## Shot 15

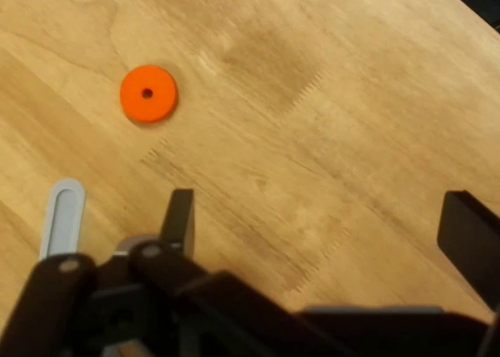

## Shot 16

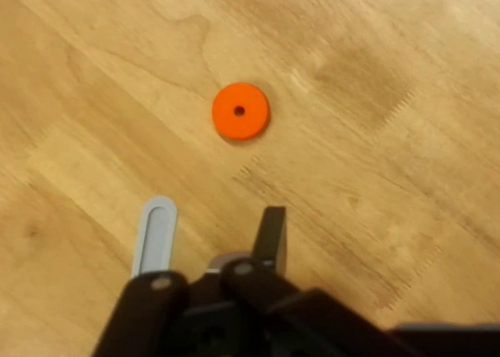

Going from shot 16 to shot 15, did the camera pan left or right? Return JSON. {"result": "right"}
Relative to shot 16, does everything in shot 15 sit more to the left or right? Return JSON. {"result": "left"}
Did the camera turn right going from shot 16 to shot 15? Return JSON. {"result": "yes"}
